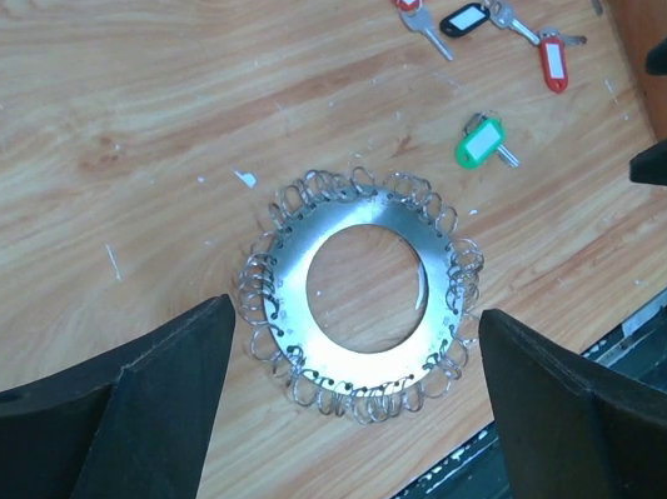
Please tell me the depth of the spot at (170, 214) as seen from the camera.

30.0 centimetres.

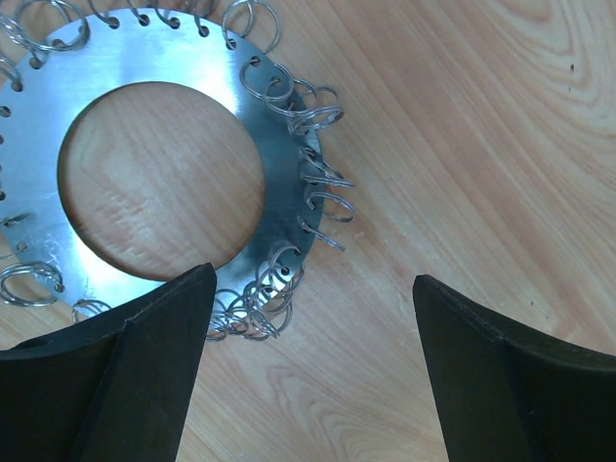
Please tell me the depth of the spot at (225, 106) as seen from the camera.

16.4 centimetres.

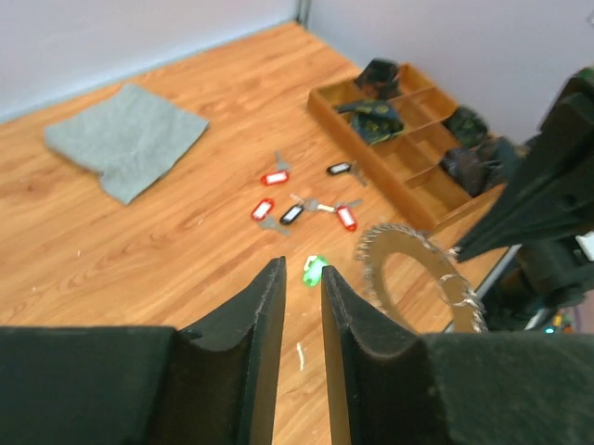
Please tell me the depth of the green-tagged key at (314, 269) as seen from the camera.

51.9 centimetres.

